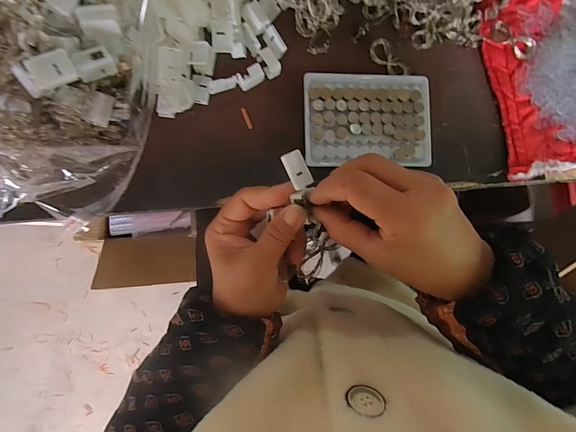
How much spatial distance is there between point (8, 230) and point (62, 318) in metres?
0.304

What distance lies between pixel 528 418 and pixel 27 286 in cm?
119.2

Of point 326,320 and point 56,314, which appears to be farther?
point 56,314

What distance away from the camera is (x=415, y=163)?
345mm

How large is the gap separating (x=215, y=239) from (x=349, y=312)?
136 mm

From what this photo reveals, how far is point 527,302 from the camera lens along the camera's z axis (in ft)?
0.688

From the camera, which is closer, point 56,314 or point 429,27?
point 429,27

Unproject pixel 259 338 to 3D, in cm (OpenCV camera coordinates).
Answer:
(-2.3, 9.9, 27.2)

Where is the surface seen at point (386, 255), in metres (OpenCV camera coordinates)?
(0.066, 0.026, 0.224)

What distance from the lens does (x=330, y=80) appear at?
34.3 centimetres

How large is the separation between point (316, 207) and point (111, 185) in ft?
0.590

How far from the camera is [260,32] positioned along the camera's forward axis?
0.332 metres

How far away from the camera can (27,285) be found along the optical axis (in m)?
0.976

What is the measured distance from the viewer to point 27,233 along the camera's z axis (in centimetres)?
97.4

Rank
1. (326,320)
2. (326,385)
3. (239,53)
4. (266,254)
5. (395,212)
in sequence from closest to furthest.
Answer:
(395,212)
(326,385)
(266,254)
(326,320)
(239,53)

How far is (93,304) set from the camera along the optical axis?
997 mm

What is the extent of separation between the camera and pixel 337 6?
33.0 cm

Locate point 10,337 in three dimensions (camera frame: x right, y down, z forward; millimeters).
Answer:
(-794, 349, 959)

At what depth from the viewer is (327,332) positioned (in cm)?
27.0

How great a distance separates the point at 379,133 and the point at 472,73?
0.134 m

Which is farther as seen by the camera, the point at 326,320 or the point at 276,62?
the point at 276,62

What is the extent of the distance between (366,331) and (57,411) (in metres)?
1.156

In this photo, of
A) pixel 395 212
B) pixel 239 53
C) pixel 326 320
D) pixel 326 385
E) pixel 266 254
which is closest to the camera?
pixel 395 212
